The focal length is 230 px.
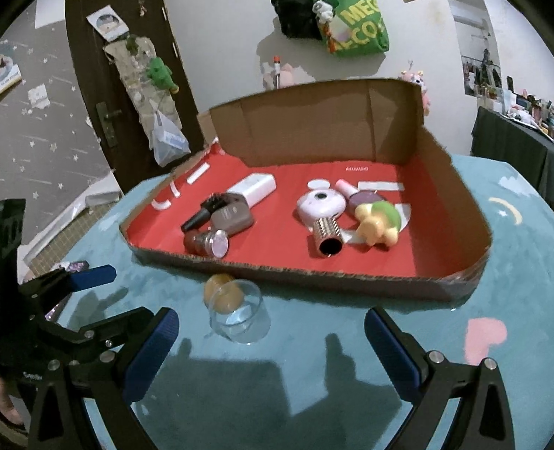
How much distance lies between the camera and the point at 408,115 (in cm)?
26.3

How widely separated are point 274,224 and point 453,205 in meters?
0.19

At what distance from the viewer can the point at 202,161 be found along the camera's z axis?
0.37 metres

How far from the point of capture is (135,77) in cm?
86.0

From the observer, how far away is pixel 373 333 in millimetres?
93

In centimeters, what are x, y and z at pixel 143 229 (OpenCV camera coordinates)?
(-17.6, 0.3, 26.1)

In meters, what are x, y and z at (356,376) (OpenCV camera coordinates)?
(0.052, 0.095, 0.113)

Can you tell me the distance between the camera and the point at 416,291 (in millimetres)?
129

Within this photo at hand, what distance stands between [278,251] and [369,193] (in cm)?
11.9

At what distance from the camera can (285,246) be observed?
22.4 centimetres

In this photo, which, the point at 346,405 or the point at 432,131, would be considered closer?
the point at 346,405

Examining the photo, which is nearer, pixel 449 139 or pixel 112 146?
pixel 112 146

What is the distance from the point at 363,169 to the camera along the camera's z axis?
0.33 m

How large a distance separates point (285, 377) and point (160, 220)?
25.8 centimetres

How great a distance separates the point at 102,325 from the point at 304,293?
0.15m

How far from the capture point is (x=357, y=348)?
0.13 metres

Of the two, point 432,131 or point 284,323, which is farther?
point 432,131
